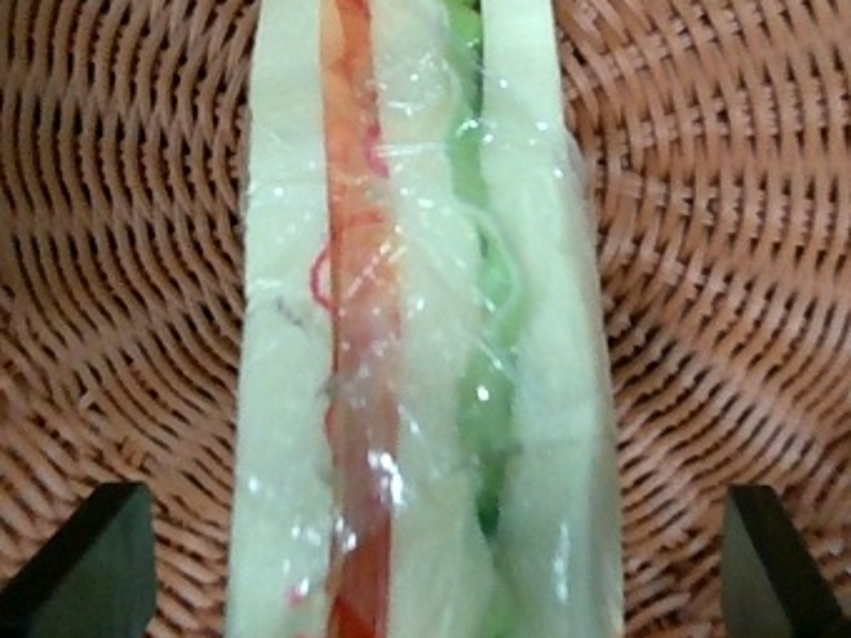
| sideways and up-down gripper shift to the sandwich located at 424,354 | 0.000 meters to the left; 0.036 meters up |
